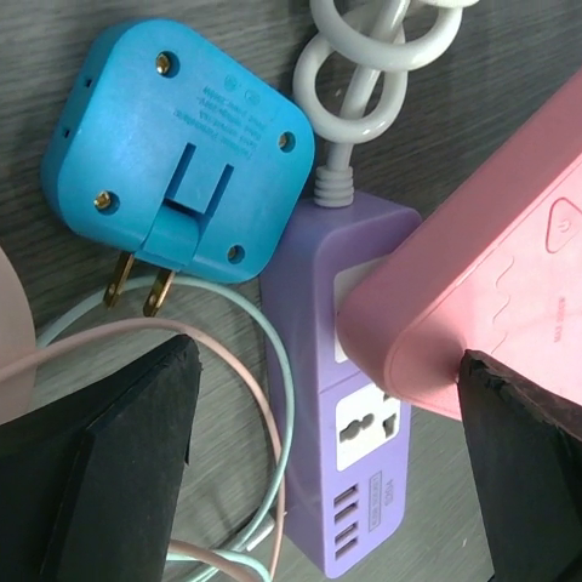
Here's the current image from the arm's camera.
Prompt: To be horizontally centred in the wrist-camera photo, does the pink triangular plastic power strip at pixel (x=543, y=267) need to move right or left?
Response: Left

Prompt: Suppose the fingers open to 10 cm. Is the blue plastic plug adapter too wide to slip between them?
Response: No

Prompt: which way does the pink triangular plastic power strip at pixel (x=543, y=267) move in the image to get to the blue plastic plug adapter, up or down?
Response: Up

